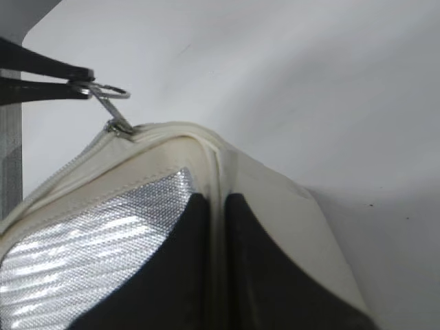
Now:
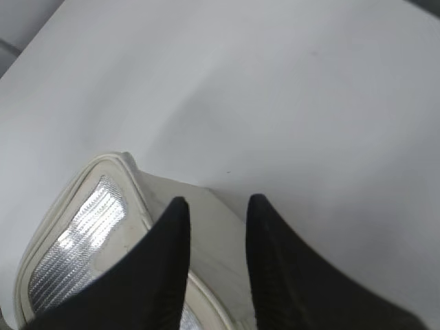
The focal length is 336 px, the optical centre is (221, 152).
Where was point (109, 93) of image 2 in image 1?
[199, 11]
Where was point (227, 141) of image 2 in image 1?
[382, 127]
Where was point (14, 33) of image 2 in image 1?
out of view
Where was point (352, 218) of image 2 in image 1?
out of view
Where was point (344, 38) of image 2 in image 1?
out of view
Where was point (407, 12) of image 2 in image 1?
out of view
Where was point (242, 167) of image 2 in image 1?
[405, 178]
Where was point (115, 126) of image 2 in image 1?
[199, 59]
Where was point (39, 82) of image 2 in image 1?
out of view
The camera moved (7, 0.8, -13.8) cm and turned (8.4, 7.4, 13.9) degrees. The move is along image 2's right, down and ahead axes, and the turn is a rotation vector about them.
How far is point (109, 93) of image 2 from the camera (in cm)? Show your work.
Match in image 1: (199, 11)
Lens distortion: small
With the camera's turn undone = (199, 11) rotated by (-8.4, -7.4, -13.9) degrees = (130, 77)
Parallax in x = 130 - 109 = 21 px
Pixels from centre = 130 - 221 = -91 px
Depth = (focal length * move right - pixels from centre * move ahead) / parallax = (336 * 7 - (-91) * (-13.8)) / 21 = (2352 - 1255.8) / 21 = 1096.2 / 21 = 52.2 cm
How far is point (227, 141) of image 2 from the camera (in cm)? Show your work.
Match in image 1: (382, 127)
Lens distortion: small
With the camera's turn undone = (382, 127) rotated by (-8.4, -7.4, -13.9) degrees = (327, 145)
Parallax in x = 327 - 227 = 100 px
Pixels from centre = 327 - 221 = 106 px
Depth = (focal length * move right - pixels from centre * move ahead) / parallax = (336 * 7 - 106 * (-13.8)) / 100 = (2352 - (-1462.8)) / 100 = 3814.8 / 100 = 38.1 cm
